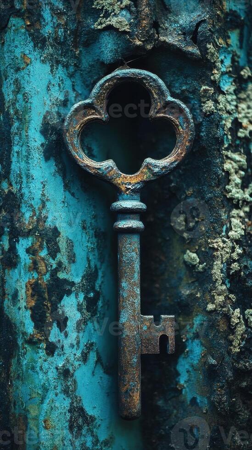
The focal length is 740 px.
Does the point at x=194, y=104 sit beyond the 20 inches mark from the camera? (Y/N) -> N
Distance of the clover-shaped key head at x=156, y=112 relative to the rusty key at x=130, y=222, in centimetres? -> That's roughly 3.2 centimetres.
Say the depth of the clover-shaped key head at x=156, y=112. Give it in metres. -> Looks like 0.213 metres.
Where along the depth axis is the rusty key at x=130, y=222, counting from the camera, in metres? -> Somewhere near 0.213 metres.
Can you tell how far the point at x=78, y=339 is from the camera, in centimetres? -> Around 21.8 centimetres.
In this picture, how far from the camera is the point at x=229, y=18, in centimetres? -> I'd say 22.8 centimetres.
